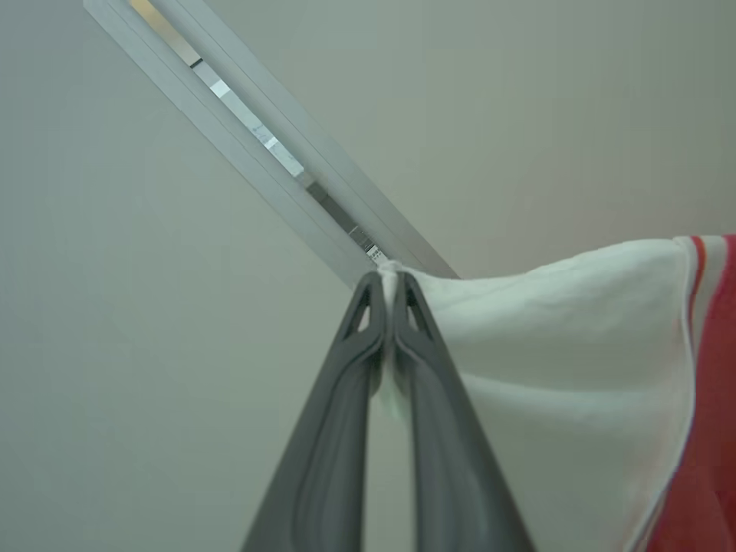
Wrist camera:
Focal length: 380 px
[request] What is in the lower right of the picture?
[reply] White and red cloth
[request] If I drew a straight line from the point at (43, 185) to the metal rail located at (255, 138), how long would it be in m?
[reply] 0.176
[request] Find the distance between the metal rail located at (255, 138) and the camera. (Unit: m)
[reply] 0.322
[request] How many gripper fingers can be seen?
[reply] Two
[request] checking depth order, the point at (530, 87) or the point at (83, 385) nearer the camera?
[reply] point at (83, 385)
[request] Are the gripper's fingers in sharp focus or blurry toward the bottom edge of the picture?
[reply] Blurry
